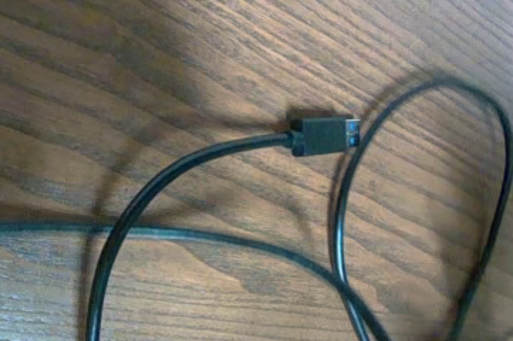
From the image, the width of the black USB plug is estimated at 14 mm.
